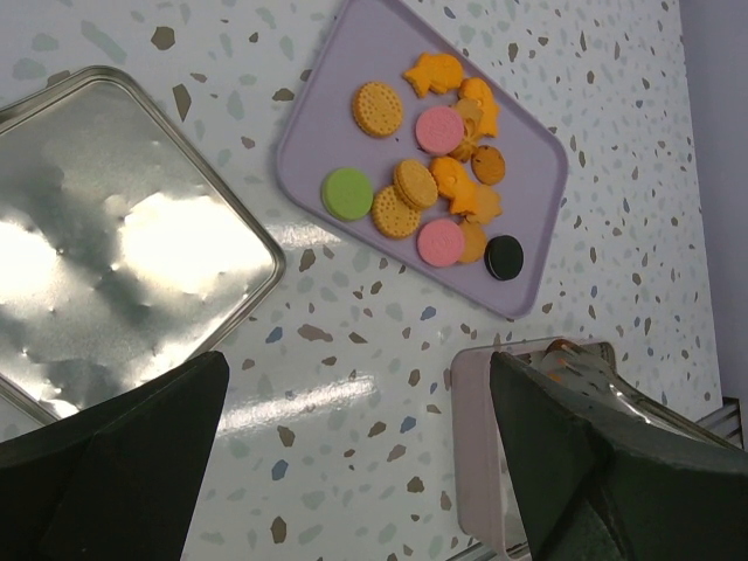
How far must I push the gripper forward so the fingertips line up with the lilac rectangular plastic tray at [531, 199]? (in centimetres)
32.4 cm

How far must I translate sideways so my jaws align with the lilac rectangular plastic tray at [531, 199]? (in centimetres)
right: 17.6 cm

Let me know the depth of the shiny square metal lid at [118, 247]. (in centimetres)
30.0 cm

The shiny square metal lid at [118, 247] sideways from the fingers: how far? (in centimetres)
left: 16.5 cm

